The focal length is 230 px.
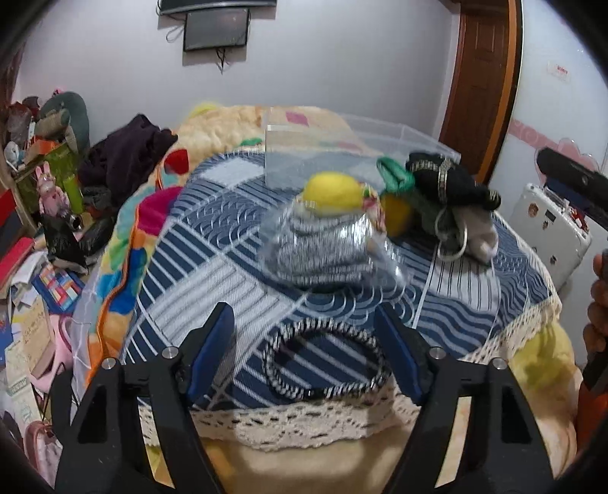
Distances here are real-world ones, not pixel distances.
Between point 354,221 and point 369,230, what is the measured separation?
0.46 inches

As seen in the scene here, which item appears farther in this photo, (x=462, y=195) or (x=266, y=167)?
(x=266, y=167)

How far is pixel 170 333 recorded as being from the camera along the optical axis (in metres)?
0.119

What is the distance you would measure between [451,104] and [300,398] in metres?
2.560

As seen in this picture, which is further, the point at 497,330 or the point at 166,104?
the point at 166,104

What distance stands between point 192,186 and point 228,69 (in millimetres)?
1413

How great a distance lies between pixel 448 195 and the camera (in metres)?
0.156

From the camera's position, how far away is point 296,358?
121 mm

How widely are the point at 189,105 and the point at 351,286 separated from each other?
63.29 inches

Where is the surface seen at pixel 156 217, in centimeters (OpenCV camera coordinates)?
(-31.5, -6.0, 42.4)

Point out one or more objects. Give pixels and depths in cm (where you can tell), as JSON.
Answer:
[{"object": "yellow toy", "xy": [333, 194], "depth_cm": 17.1}, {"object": "black cap", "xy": [445, 179], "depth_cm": 15.6}, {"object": "black-and-white braided band", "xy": [327, 357]}]

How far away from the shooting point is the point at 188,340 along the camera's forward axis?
7.9 centimetres

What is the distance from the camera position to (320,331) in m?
0.131

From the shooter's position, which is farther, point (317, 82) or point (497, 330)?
point (317, 82)

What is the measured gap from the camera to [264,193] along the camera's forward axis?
249 mm

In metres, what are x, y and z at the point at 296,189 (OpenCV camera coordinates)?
(-0.009, -0.065, 0.265)

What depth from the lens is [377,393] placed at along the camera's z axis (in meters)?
0.112

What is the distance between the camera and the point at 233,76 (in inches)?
46.15
